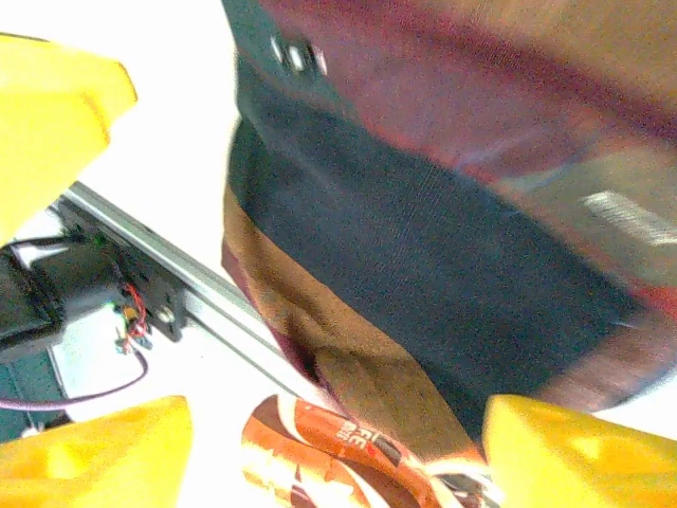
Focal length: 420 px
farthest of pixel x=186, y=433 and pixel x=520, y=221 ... Pixel x=520, y=221.
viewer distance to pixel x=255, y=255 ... 0.22m.
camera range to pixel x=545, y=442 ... 0.07m.
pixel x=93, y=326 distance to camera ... 0.54m.
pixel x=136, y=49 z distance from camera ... 0.27m.
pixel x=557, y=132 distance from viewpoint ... 0.11m.
